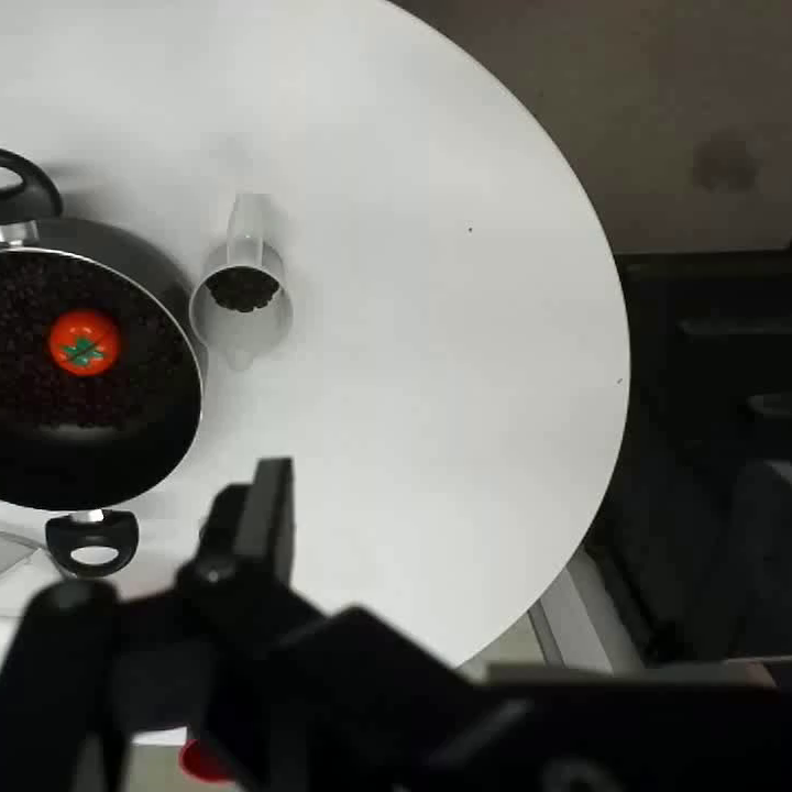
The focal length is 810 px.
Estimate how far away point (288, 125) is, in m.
0.646
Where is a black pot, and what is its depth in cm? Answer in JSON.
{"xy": [47, 463], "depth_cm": 75.7}
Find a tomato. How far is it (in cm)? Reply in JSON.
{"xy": [87, 342], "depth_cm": 70.3}
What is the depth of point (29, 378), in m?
0.745
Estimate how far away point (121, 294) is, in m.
0.708
